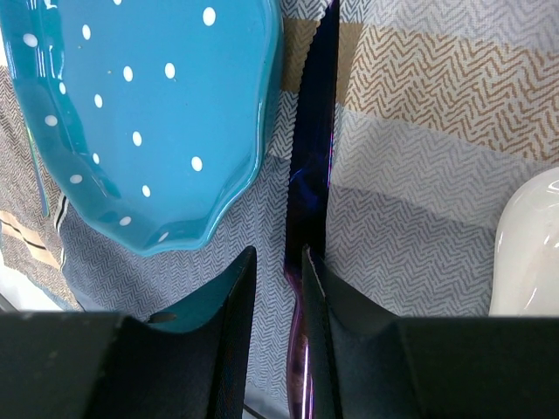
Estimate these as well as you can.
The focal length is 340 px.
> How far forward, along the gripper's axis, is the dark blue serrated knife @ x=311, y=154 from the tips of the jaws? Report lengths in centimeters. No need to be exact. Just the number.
3
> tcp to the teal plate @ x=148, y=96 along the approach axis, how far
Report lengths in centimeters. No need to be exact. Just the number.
8
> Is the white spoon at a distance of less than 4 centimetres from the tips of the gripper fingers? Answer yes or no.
no
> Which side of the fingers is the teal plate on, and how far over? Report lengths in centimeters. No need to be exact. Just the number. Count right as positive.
-7
